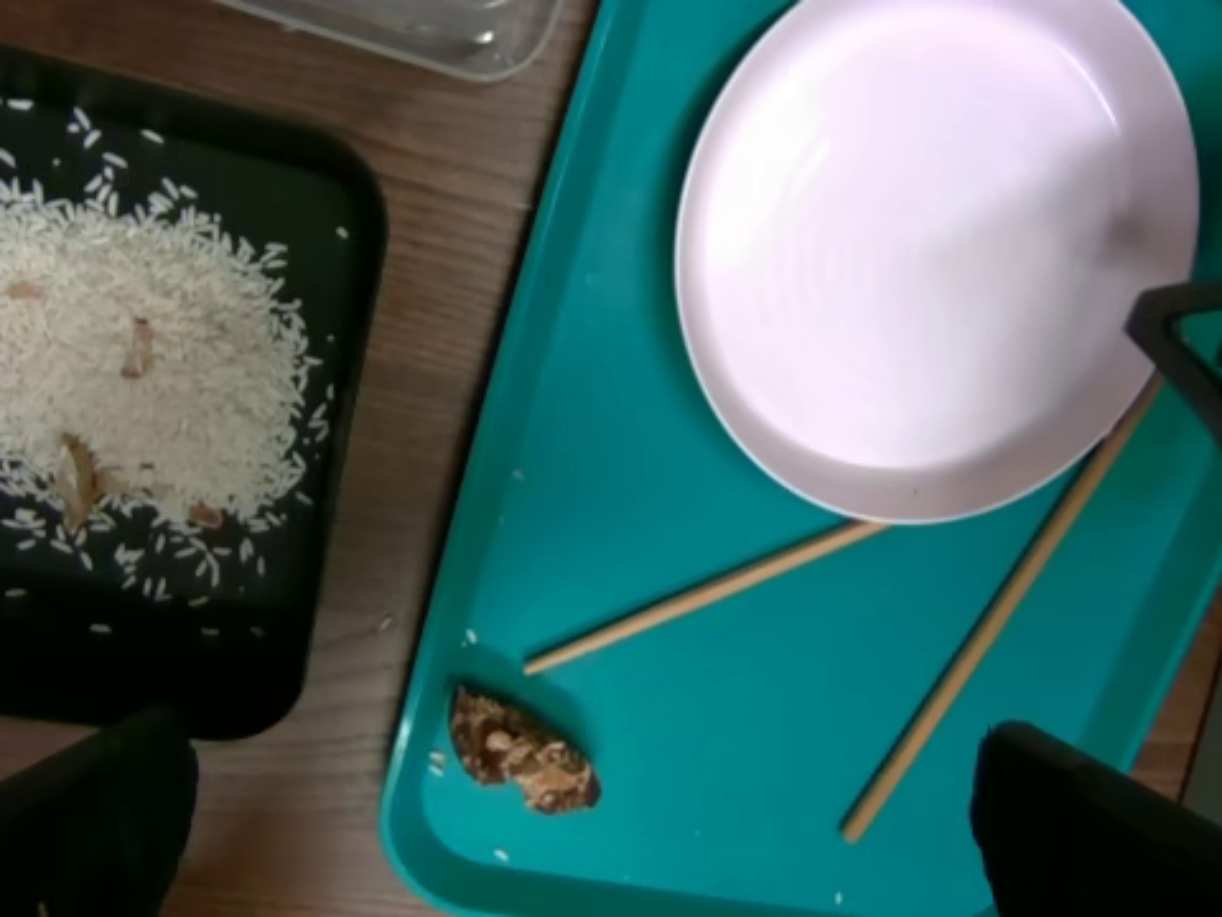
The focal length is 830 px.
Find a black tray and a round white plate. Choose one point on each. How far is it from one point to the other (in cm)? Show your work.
Black tray: pixel (16, 658), depth ≈ 27.5 cm
Round white plate: pixel (938, 194), depth ≈ 28.6 cm
Offset across the image ≈ 35.1 cm
Depth offset = 28.6 − 27.5 = 1.1 cm
Straight-line distance = √(offset across the image² + depth offset²) = √(35.1² + 1.1²) = 35.1 cm
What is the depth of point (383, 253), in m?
0.263
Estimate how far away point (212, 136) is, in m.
0.248
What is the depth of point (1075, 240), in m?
0.297
